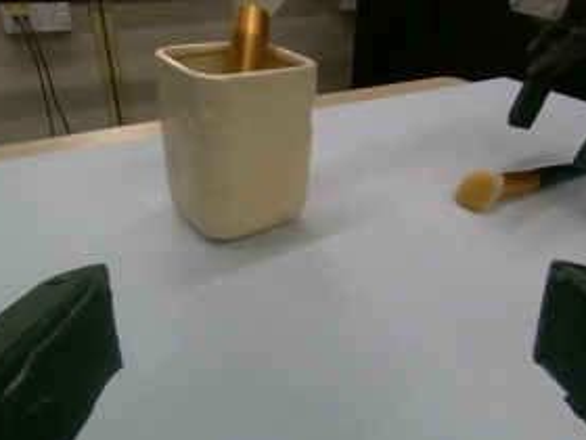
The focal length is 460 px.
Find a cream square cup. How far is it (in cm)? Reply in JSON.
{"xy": [235, 116], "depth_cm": 25.0}
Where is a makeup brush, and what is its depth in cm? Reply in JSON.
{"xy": [488, 187], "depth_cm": 34.4}
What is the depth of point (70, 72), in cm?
132.8
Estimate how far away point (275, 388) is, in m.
0.209
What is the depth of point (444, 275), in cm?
28.3
